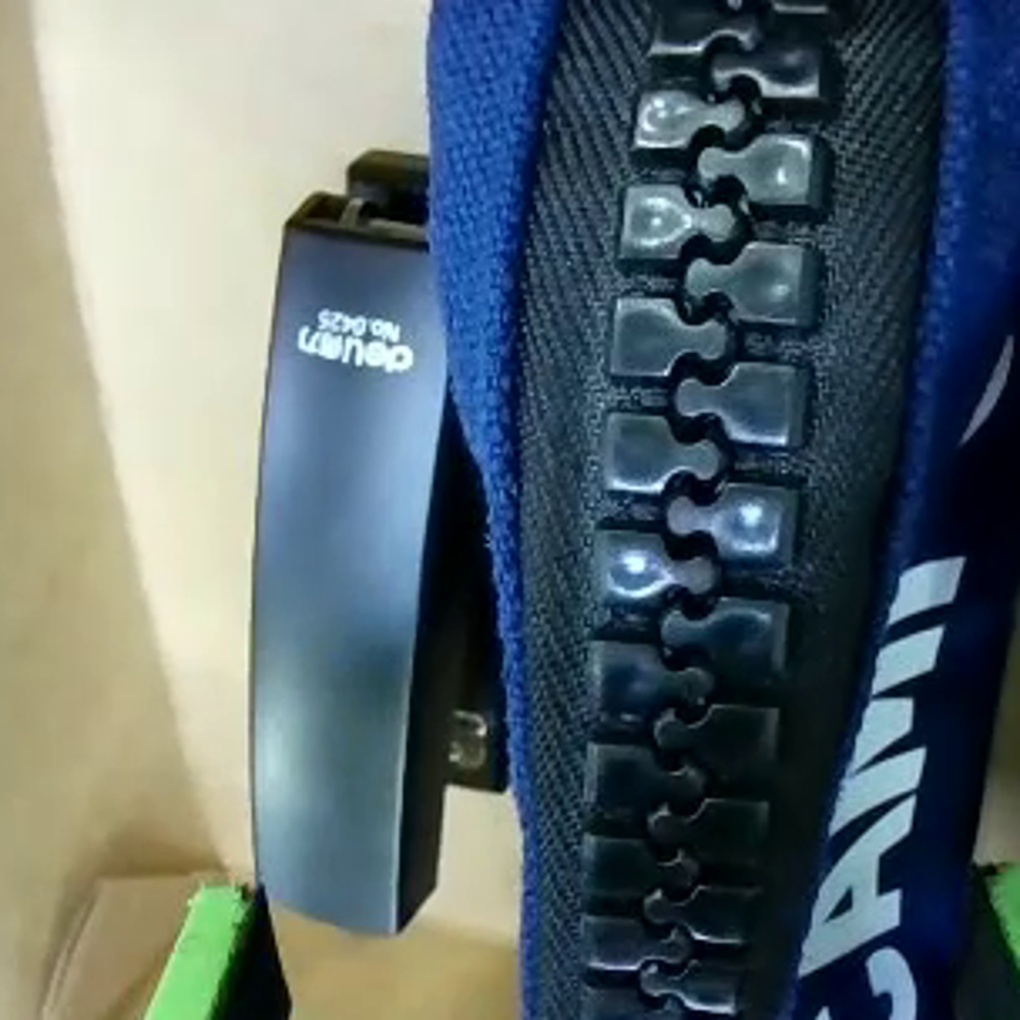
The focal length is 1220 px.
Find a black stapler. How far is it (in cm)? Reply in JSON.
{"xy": [343, 612], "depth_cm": 17.1}
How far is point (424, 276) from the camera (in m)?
0.148
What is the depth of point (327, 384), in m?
0.157
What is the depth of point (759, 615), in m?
0.085
